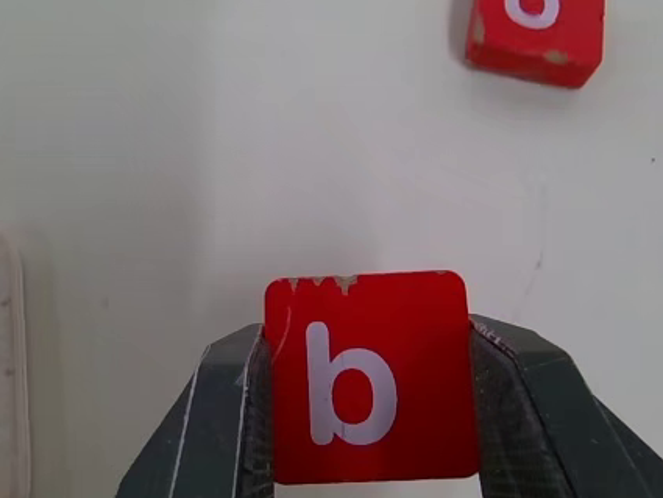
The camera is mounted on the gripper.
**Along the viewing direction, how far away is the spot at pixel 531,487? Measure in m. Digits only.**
0.067

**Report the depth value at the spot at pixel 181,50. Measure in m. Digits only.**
0.143

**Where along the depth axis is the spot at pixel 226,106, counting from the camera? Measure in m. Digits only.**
0.139

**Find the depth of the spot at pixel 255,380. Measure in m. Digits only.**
0.080

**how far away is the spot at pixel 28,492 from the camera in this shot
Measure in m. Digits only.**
0.106

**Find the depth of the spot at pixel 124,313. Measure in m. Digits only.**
0.121

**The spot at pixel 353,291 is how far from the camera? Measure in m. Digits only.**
0.097

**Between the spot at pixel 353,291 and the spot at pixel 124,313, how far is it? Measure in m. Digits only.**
0.051

